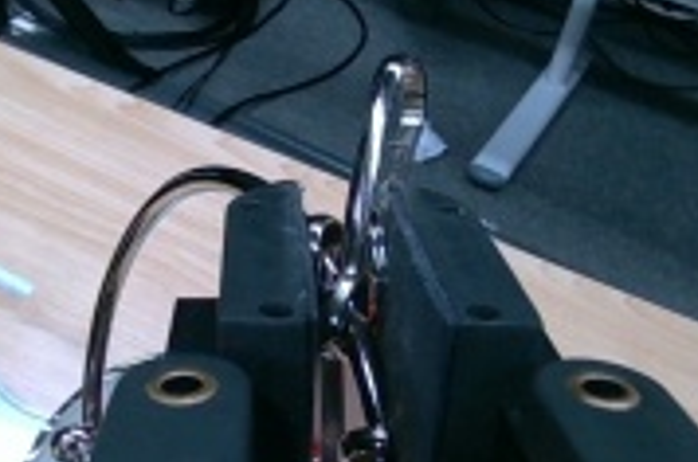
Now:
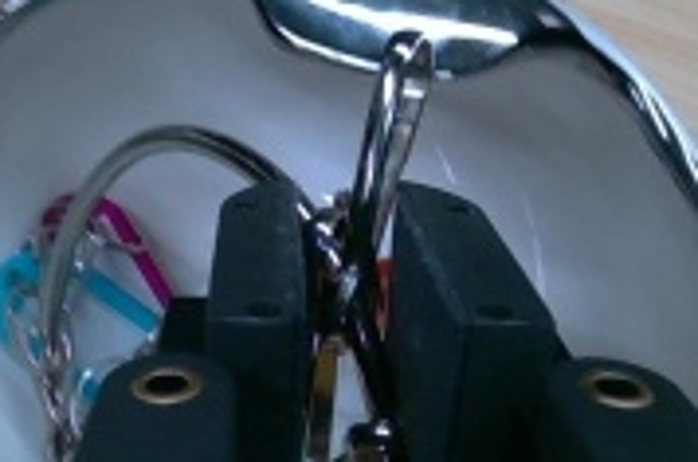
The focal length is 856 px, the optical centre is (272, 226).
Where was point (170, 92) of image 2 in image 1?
hidden
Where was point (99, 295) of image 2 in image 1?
out of view
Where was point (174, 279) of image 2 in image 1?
out of view
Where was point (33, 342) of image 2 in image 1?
out of view
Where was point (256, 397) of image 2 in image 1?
on the gripper
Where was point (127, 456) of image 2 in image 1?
on the gripper
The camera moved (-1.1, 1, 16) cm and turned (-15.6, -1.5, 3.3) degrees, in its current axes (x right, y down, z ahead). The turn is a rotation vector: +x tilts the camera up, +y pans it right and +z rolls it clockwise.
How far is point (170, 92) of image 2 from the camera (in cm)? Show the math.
Same point in image 1: hidden, so can't triangulate
Depth by eye ≈ 16.3 cm
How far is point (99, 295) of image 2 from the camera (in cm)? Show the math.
Same point in image 1: out of view, so can't triangulate
Depth by eye ≈ 17.2 cm
